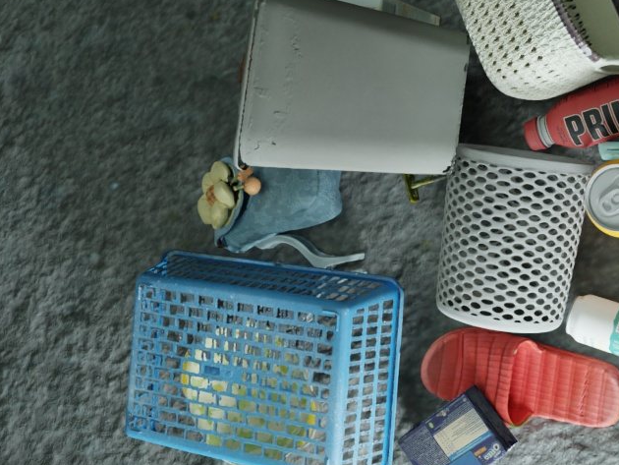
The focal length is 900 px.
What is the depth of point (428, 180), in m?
1.084
